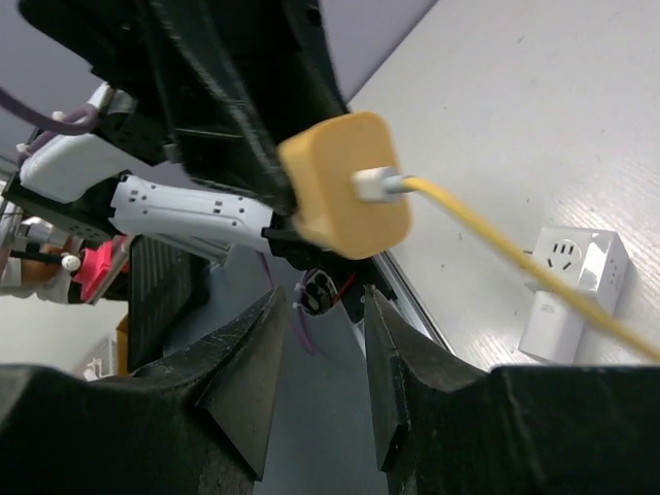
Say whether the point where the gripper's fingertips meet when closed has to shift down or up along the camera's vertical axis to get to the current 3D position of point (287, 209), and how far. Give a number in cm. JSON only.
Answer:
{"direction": "up", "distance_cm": 3.2}

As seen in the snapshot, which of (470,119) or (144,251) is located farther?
(144,251)

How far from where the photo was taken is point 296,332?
615 mm

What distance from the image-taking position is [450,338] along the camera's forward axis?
44.5 cm

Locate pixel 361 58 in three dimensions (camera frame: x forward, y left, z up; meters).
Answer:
(0.719, -0.041, 0.333)

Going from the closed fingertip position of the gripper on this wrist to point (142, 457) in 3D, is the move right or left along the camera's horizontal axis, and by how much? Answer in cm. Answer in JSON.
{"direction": "left", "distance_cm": 2.1}

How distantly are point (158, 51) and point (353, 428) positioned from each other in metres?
0.451

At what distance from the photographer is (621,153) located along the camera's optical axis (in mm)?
392

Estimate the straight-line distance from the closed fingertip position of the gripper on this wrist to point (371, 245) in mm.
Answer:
27

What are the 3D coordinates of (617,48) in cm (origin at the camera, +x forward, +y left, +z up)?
(43.4, -30.2, 21.2)

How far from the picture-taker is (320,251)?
1.647 ft

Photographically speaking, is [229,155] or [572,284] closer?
[229,155]

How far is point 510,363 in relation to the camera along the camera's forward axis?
15.31 inches

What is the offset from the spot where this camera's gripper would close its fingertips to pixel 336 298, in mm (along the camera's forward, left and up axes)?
(427, -3, -57)

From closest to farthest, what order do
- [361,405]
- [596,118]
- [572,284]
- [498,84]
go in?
[572,284] → [596,118] → [361,405] → [498,84]

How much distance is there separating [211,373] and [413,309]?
43.4 cm

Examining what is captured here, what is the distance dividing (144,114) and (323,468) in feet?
1.437

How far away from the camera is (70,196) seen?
1.418ft

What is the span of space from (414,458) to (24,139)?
76.4 centimetres

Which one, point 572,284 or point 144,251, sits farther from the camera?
point 144,251

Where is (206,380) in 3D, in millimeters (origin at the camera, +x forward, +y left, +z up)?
(69, 22, -23)

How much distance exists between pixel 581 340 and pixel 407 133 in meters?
0.376

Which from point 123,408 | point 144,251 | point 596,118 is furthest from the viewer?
point 144,251

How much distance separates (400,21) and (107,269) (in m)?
1.120

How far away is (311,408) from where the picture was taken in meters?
0.541

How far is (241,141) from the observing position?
148mm

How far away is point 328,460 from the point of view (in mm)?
493
